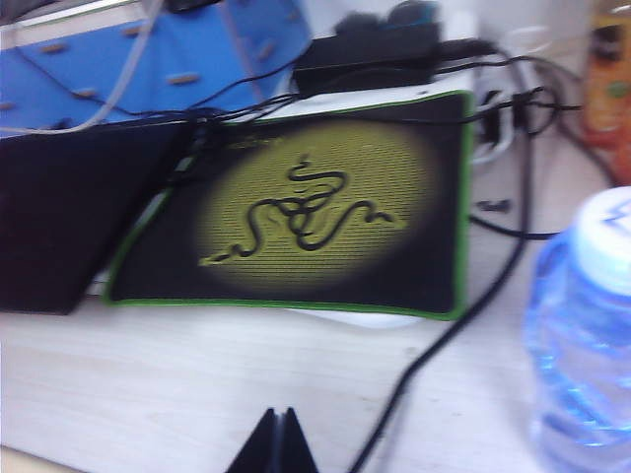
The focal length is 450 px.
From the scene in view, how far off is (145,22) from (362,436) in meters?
0.457

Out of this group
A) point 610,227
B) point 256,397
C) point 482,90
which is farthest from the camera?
point 482,90

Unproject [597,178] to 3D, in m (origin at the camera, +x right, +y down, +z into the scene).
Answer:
(0.239, -0.049, 0.388)

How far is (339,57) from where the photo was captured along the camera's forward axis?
19.12 inches

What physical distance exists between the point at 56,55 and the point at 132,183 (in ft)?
0.816

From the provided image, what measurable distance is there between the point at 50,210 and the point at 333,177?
0.912 ft

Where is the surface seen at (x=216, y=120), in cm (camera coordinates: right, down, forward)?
(-11.8, -12.9, 50.8)

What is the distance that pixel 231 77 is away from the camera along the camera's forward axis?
1.647 feet

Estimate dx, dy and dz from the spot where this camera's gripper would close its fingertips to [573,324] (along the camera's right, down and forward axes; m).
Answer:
(0.094, -0.007, 0.056)

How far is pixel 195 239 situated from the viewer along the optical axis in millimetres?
376

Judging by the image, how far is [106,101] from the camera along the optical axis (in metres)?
0.577

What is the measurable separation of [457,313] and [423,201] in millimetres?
100

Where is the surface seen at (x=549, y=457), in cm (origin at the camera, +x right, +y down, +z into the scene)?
(11.6, 11.3, 22.9)

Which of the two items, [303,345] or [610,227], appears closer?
[610,227]

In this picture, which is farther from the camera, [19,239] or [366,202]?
[19,239]

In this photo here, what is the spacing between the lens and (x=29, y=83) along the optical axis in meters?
0.592

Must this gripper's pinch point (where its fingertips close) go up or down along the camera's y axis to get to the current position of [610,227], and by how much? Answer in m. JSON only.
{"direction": "up", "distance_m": 0.040}

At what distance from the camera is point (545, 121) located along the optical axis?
456 millimetres

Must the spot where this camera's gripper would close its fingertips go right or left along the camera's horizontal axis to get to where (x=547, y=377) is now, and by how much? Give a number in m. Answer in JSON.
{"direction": "right", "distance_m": 0.099}

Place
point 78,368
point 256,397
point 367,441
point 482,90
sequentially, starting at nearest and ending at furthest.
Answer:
point 367,441 → point 256,397 → point 78,368 → point 482,90

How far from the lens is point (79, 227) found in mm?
401

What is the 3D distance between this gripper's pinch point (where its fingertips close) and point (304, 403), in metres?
0.233

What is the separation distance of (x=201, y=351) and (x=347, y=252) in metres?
0.155

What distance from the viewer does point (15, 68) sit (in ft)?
1.899

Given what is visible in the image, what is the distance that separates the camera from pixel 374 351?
0.328m

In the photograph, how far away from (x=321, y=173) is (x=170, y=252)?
145 mm

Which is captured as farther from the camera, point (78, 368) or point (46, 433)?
point (78, 368)
